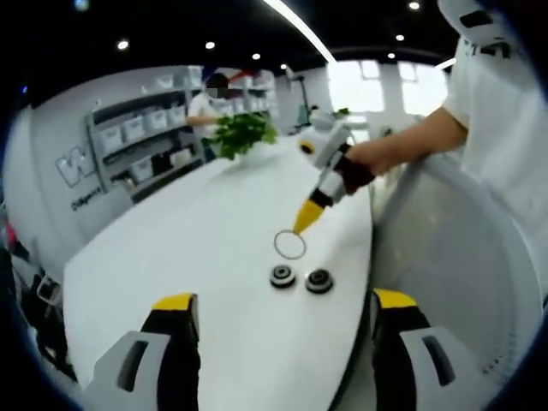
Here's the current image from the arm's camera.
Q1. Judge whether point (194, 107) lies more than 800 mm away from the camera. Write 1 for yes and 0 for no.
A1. 1

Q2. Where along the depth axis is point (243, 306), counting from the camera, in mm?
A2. It's about 252 mm away.

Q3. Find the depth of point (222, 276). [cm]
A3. Around 31.4 cm.

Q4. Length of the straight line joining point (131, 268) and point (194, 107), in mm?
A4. Looks like 1677 mm.

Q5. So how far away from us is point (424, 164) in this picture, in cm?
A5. Approximately 24.0 cm.

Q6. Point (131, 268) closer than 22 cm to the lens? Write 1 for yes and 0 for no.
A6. 0

